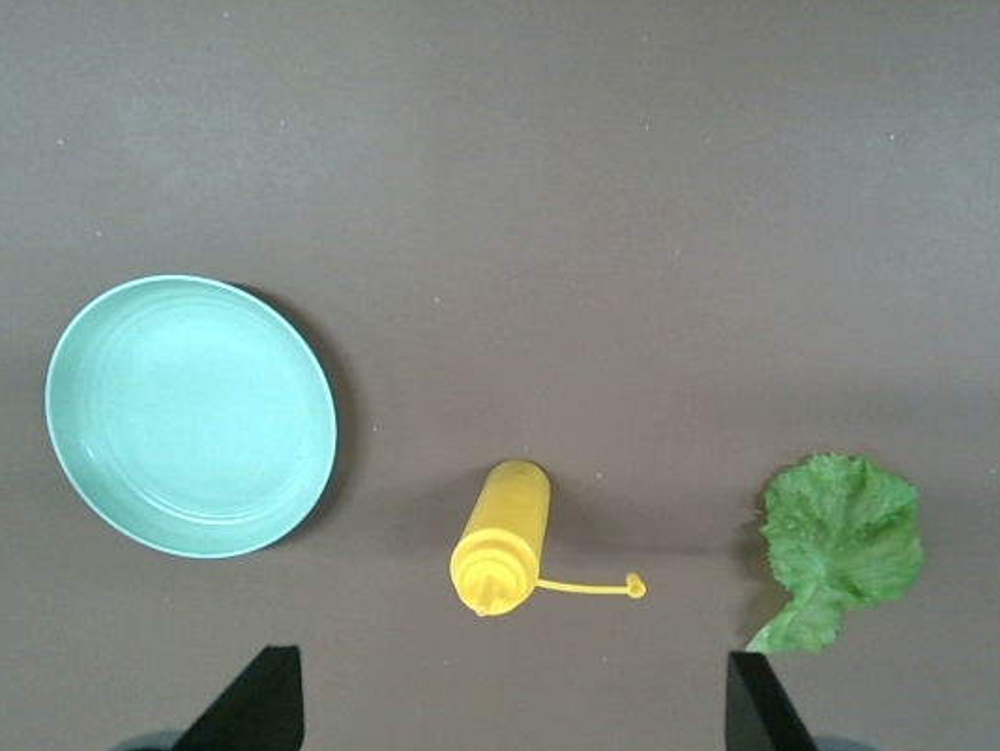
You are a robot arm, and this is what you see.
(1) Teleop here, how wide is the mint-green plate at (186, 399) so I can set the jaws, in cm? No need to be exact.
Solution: ~20 cm
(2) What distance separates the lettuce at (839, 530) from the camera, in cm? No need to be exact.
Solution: ~52 cm
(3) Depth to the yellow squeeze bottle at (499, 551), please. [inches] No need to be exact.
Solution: ~15 in
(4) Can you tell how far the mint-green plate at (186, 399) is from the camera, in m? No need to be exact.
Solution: ~0.50 m
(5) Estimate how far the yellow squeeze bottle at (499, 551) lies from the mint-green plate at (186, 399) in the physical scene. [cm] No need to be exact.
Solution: ~28 cm
